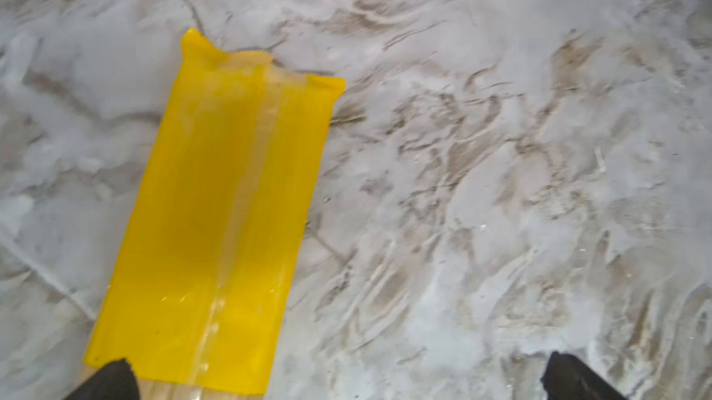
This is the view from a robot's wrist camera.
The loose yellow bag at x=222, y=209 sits 12 cm from the gripper's fingertips.
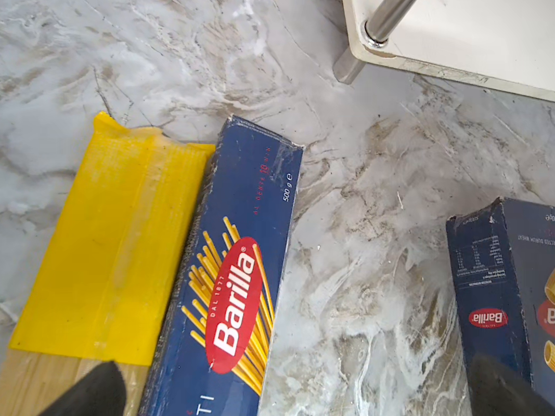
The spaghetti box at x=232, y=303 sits 15 cm from the gripper's fingertips.
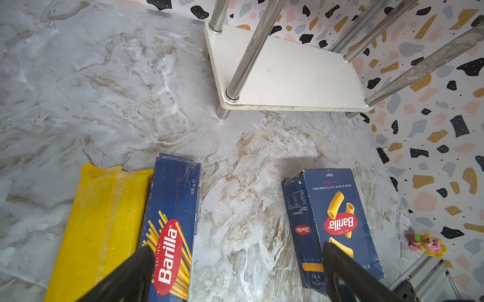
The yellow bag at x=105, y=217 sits 22 cm from the gripper's fingertips.
